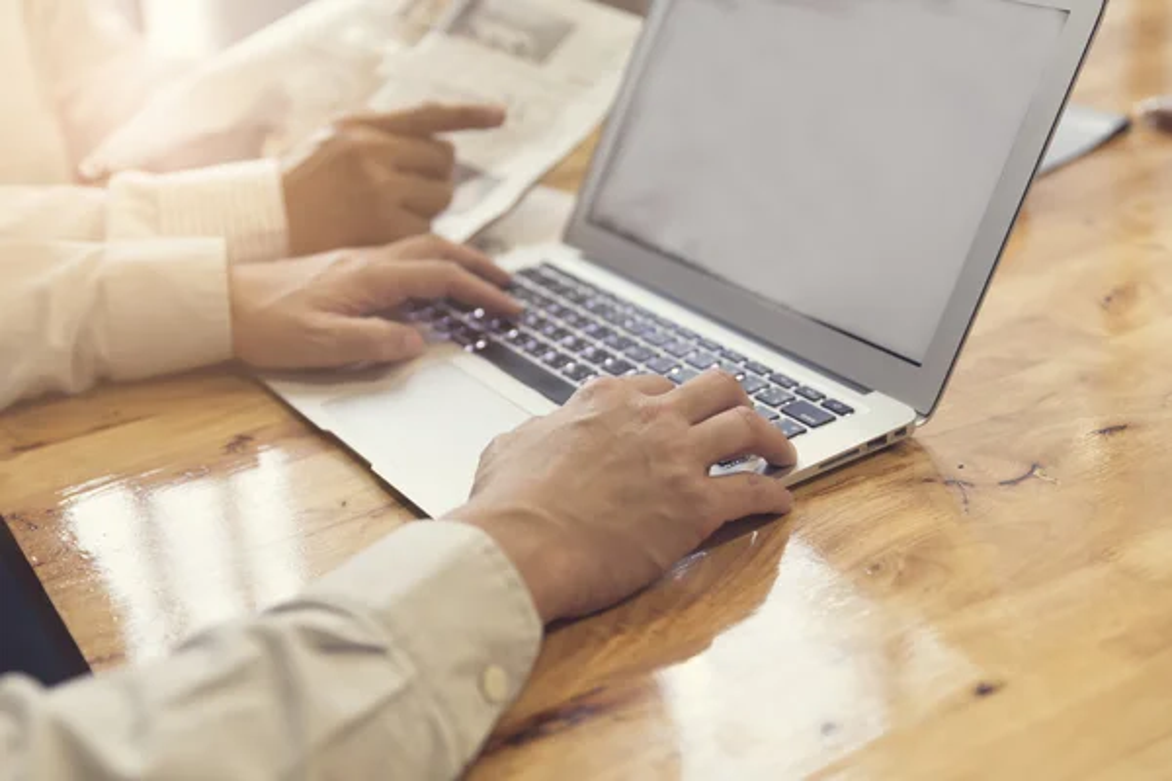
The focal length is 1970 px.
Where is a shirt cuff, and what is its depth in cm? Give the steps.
Position in the image: (450, 619)
Opposite edges: (395, 532), (504, 707)
Size in pixels = √((504 - 395)² + (707 - 532)²) = 206 px
Physical size ≈ 9.0 cm
Depth = focal length · physical size / size in pixels = 1970 · 9.0 / 206 = 86.1 cm
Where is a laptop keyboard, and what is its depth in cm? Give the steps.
Position in the image: (612, 346)
Opposite edges: (413, 303), (850, 409)
Size in pixels = √((850 - 413)² + (409 - 303)²) = 450 px
Physical size ≈ 25.3 cm
Depth = focal length · physical size / size in pixels = 1970 · 25.3 / 450 = 110.8 cm
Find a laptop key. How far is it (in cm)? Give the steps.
Position in the image: (530, 373)
Opposite edges: (485, 348), (571, 395)
Size in pixels = √((571 - 485)² + (395 - 348)²) = 98 px
Physical size ≈ 5.4 cm
Depth = focal length · physical size / size in pixels = 1970 · 5.4 / 98 = 108.6 cm
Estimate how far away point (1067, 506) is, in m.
0.961
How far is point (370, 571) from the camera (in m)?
0.858
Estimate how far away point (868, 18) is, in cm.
109.4
